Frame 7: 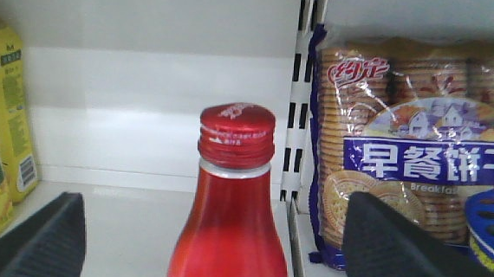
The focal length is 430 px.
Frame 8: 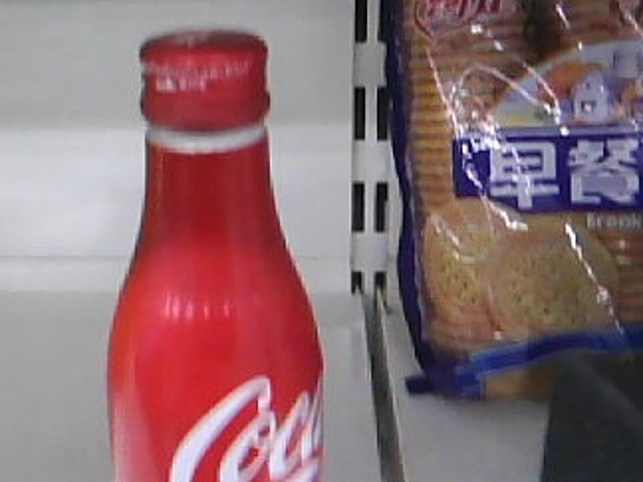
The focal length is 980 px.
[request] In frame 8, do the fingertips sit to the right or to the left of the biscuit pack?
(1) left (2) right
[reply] (1) left
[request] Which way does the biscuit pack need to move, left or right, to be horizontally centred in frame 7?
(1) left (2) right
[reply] (1) left
